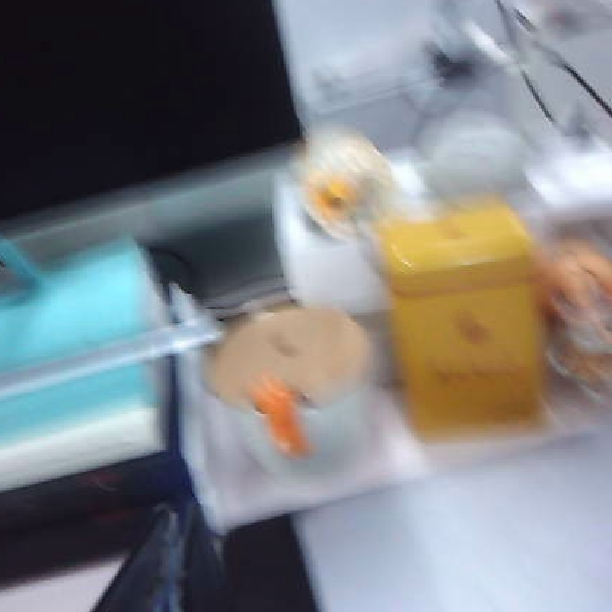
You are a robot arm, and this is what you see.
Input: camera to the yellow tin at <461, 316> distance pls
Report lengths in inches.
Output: 15.3 inches
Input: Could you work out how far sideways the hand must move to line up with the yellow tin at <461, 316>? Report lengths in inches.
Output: 5.1 inches right
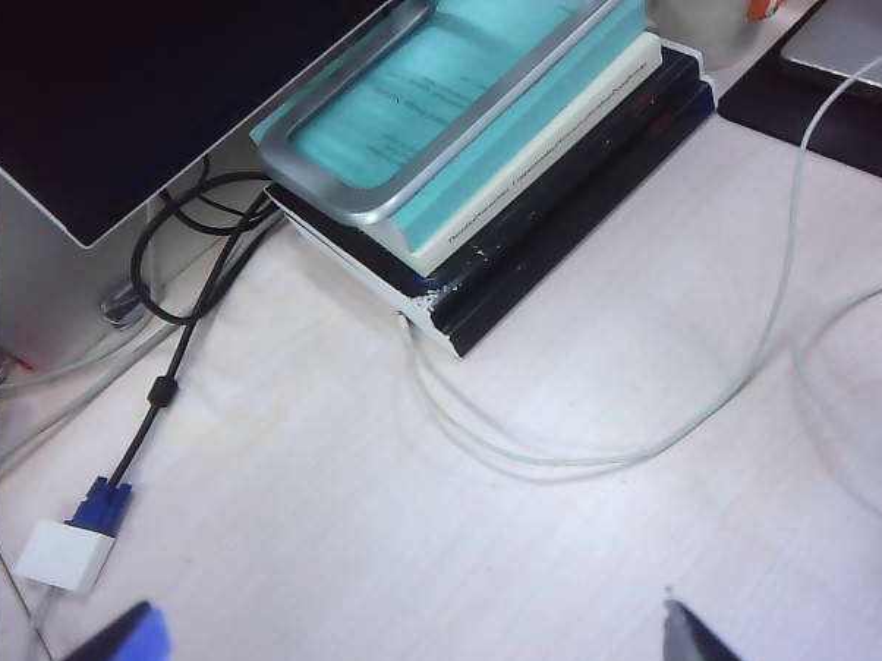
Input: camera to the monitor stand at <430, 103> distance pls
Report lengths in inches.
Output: 18.7 inches
